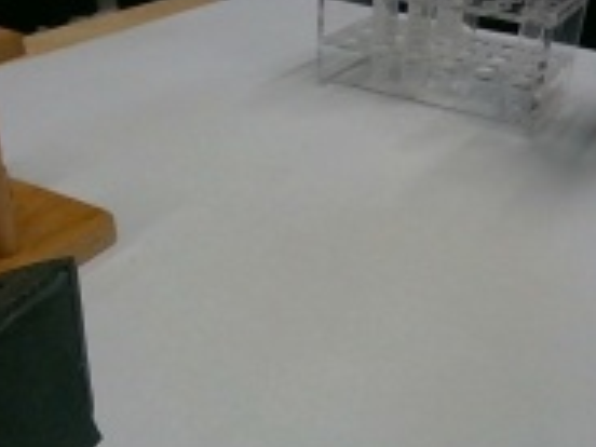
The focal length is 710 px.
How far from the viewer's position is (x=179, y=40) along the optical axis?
1.865ft

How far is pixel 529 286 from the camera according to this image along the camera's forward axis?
0.947 ft

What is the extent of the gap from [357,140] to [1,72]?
25.1cm

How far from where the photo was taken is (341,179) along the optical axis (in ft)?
1.213

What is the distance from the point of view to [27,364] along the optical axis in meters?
0.077

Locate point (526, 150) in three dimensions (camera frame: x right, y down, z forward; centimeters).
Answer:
(13.5, -4.3, 40.5)

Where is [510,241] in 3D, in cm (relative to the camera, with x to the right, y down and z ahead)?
(9.9, 0.8, 31.9)

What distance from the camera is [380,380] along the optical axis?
0.241m

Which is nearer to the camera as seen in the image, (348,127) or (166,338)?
(166,338)

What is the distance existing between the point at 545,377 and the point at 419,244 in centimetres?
9.4

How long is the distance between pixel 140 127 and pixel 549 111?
0.832 feet

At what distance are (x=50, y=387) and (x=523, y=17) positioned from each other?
1.274ft

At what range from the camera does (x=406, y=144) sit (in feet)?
1.348

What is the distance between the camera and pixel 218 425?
0.732 ft

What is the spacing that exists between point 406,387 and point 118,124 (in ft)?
0.860

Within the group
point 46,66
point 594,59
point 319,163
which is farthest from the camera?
point 594,59

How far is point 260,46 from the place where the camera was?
55.9 centimetres

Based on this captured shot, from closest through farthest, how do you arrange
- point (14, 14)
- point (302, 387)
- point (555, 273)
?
point (302, 387)
point (555, 273)
point (14, 14)

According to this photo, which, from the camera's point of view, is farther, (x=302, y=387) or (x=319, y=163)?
(x=319, y=163)

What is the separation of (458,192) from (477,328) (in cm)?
11.1

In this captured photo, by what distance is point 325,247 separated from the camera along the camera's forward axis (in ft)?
1.030

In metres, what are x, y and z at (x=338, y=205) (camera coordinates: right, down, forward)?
(0.021, -0.009, 0.347)

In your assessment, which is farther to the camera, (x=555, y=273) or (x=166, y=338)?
(x=555, y=273)
